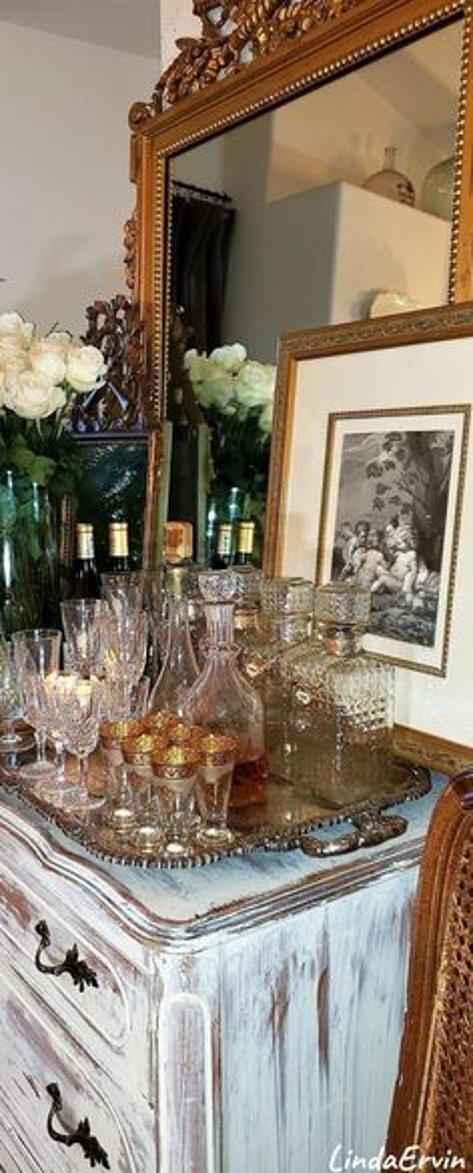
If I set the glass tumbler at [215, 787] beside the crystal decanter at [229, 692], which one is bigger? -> the crystal decanter
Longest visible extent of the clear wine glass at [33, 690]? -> 20 cm
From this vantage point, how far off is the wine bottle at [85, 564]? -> 205 cm
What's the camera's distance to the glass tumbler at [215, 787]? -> 143 cm
